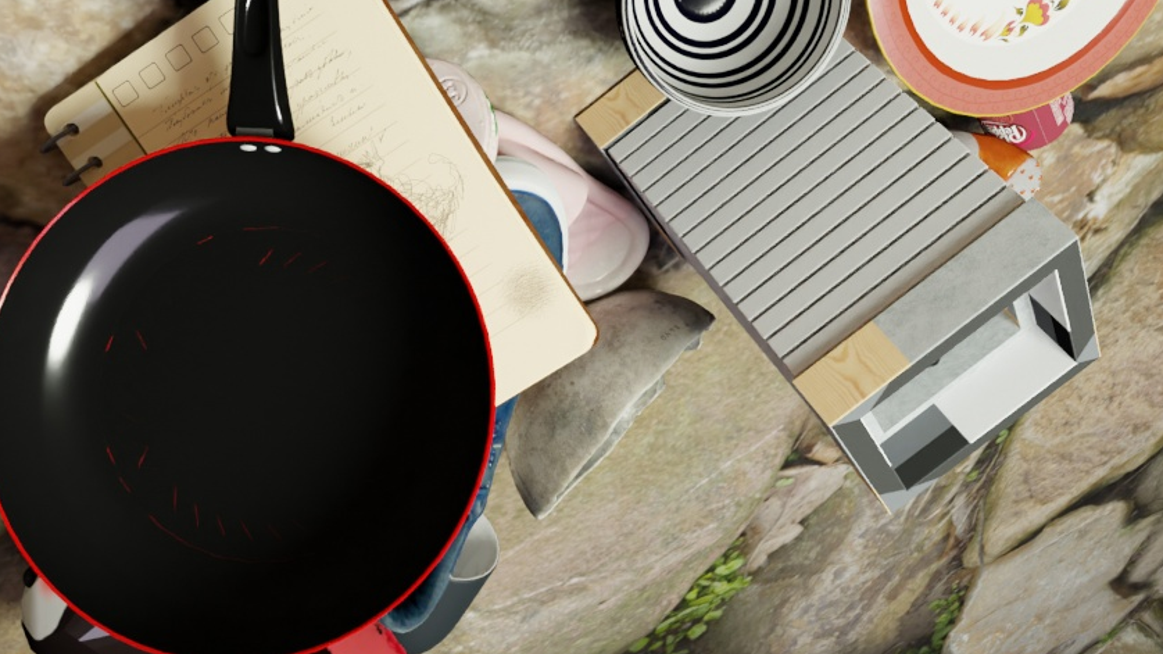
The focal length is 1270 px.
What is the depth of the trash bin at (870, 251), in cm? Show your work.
Edges: (633, 69), (956, 466)
Actual span: about 28.8 cm
Span in pixels = sqrt((956 - 633)^2 + (466 - 69)^2) = 512 px
Distance from the camera = focal length * actual span / span in pixels = 1270 * 28.8 / 512 = 71.4 cm
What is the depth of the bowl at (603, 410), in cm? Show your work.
Edges: (694, 301), (525, 505)
Actual span: about 17.6 cm
Span in pixels = sqrt((694 - 525)^2 + (505 - 301)^2) = 265 px
Distance from the camera = focal length * actual span / span in pixels = 1270 * 17.6 / 265 = 84.3 cm
